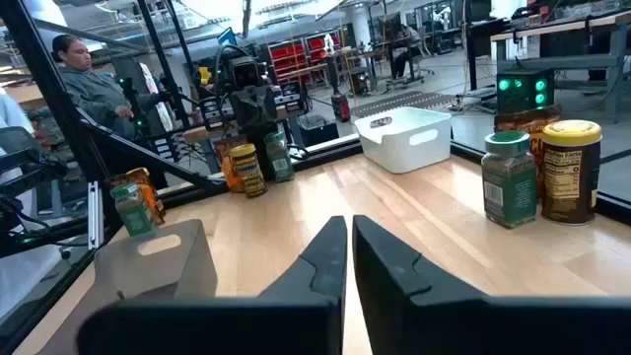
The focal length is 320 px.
Judged by actual dimensions rather than image size, the smaller of the green-lidded jar near (509,167) and the lid near (573,132) is the lid.
Horizontal centring requires the green-lidded jar near (509,167) to move toward the left.
To be horizontally centred in the photo, the lid near (573,132) would need to move left.
